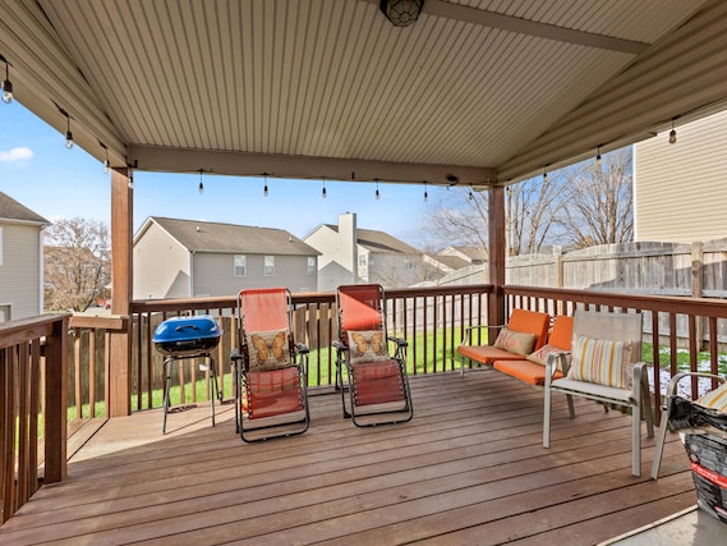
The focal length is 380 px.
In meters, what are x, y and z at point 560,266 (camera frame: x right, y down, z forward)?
(4.07, -0.13, 7.85)

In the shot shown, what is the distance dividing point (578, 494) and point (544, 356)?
1.71m

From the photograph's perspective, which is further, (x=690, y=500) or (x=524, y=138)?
(x=524, y=138)

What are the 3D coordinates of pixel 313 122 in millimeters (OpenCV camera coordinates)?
(-526, -1597, 4020)

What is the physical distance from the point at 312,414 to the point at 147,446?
145 centimetres

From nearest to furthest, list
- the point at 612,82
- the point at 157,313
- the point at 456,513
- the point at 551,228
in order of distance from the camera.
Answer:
the point at 456,513, the point at 612,82, the point at 157,313, the point at 551,228

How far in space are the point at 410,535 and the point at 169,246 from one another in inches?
530

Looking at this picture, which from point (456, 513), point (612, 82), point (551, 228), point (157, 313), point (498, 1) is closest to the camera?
point (456, 513)

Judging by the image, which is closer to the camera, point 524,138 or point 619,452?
point 619,452

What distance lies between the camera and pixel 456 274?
36.2 ft

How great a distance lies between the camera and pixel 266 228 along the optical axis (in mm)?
16211

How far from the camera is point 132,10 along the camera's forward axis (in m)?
2.56

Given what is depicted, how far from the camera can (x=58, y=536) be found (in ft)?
6.77

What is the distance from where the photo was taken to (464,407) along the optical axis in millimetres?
3959

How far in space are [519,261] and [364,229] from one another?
29.8 feet

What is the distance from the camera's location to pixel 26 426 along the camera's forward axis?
239 cm

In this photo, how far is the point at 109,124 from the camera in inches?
139

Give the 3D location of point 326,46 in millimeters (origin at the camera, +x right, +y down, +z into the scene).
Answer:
(-302, -1849, 3103)

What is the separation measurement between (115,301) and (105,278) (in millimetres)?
5541

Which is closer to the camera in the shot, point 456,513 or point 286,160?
point 456,513

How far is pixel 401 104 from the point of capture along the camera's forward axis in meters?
3.88

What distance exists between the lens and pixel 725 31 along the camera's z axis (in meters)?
2.76

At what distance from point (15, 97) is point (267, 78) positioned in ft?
5.84
